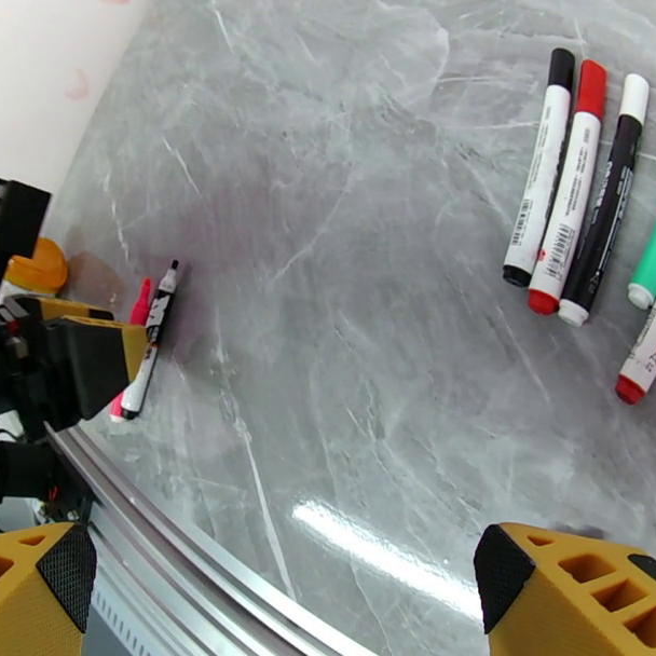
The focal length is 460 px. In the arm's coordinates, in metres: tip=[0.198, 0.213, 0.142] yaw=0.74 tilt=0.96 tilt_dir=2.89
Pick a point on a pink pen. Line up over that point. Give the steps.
Pink pen: pixel (140, 311)
Spot straight below the gripper: (466, 496)
Offset right in the image: about -0.242 m
Offset up in the image: about 0.138 m
Image right, in the arm's axes = (cos(yaw), sin(yaw)) = (cos(0.74), sin(0.74)) = (0.738, 0.674)
Image up, in the arm's axes = (-sin(yaw), cos(yaw)) = (-0.674, 0.738)
Move = offset right * image right + offset up * image up = -0.242 * (0.738, 0.674) + 0.138 * (-0.674, 0.738) = (-0.272, -0.061) m
Target = tip + move = (0.198, 0.213) + (-0.272, -0.061) = (-0.074, 0.152) m
Distance to move = sqrt((-0.272)^2 + (-0.061)^2) = 0.279 m
Lined up before the move (within 0.02 m)? 0.279 >= 0.02, so no
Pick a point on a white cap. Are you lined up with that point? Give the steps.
White cap: pixel (631, 100)
Spot straight below the gripper: (466, 496)
Offset right in the image: about 0.129 m
Offset up in the image: about 0.174 m
Image right, in the arm's axes = (cos(yaw), sin(yaw)) = (cos(0.74), sin(0.74)) = (0.738, 0.674)
Image up, in the arm's axes = (-sin(yaw), cos(yaw)) = (-0.674, 0.738)
Move = offset right * image right + offset up * image up = 0.129 * (0.738, 0.674) + 0.174 * (-0.674, 0.738) = (-0.022, 0.215) m
Target = tip + move = (0.198, 0.213) + (-0.022, 0.215) = (0.176, 0.428) m
Distance to move = sqrt((-0.022)^2 + 0.215^2) = 0.216 m
Lined up (within 0.02 m)? 0.216 >= 0.02, so no
